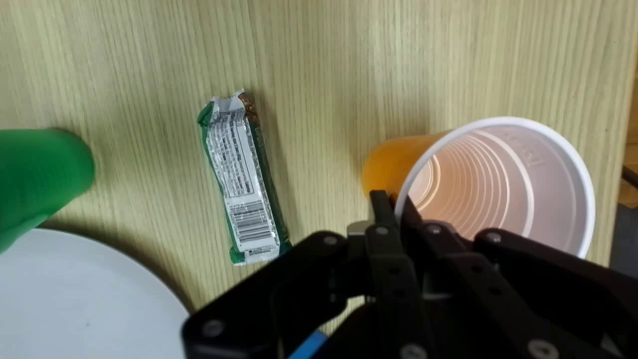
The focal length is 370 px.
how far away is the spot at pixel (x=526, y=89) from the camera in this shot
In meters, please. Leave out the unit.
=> 0.281
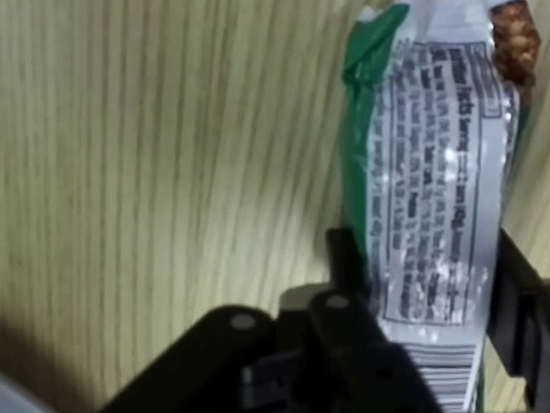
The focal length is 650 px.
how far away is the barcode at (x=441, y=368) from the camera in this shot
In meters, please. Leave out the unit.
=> 0.149
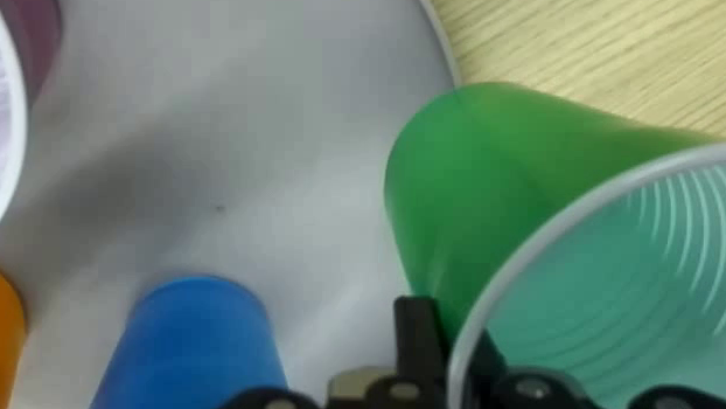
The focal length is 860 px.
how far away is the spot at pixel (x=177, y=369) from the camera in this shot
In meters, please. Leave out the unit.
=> 0.242
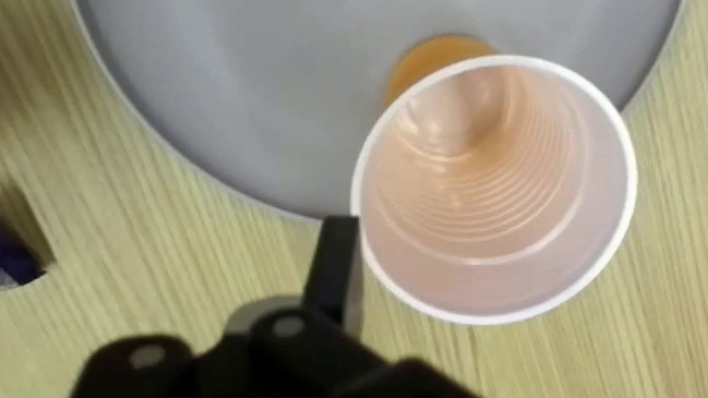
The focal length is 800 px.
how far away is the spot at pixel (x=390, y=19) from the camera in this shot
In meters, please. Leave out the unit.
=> 0.351
